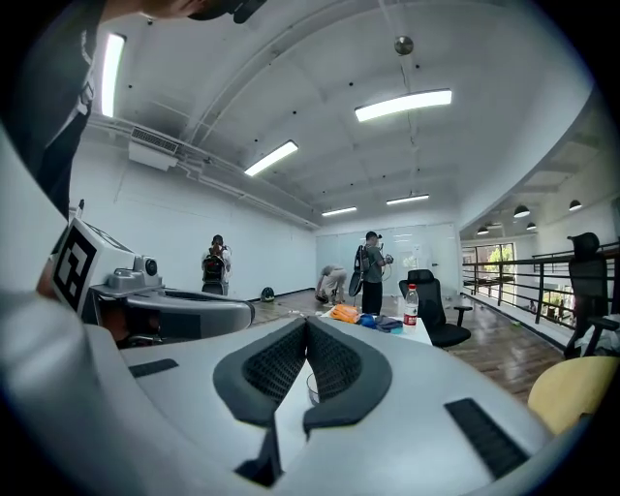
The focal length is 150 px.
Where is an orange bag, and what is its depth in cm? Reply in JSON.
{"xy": [343, 312], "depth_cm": 75.4}
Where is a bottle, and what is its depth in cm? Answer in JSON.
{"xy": [410, 319], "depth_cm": 56.8}
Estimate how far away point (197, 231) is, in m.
3.062
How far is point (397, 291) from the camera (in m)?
4.526
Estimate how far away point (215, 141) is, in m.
2.654
